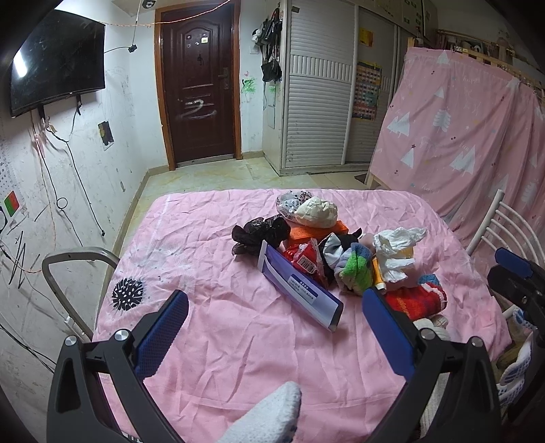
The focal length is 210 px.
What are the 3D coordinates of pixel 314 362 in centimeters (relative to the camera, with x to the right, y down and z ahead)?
(3.8, 12.0, 16.3)

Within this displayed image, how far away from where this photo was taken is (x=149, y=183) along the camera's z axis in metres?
2.007

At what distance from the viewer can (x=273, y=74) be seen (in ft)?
4.623

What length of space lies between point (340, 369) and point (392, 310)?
11.7cm

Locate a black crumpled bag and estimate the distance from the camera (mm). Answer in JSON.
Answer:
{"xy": [259, 234], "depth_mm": 256}

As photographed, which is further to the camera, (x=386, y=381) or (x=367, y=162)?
(x=367, y=162)

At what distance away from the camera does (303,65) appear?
4.540 feet

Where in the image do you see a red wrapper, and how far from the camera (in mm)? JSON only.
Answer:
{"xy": [302, 259], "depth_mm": 203}

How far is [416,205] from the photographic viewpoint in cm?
36.8

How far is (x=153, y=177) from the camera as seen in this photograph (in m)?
2.118

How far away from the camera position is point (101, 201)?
3.390 feet

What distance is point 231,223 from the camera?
1.043 ft

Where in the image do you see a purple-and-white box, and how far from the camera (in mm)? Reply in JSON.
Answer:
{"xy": [300, 290], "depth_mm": 199}

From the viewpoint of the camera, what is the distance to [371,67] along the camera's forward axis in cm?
151.6

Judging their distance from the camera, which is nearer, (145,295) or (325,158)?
(145,295)

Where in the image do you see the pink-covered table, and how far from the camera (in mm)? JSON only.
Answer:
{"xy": [211, 340], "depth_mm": 176}

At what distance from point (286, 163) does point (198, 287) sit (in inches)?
77.27

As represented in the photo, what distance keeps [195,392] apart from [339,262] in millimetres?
198

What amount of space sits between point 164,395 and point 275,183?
1959mm

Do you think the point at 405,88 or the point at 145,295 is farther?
the point at 405,88

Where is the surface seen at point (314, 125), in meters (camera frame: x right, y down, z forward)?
(0.397, -1.033, 1.807)

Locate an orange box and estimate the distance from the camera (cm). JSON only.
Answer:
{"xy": [316, 232], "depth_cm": 27.8}
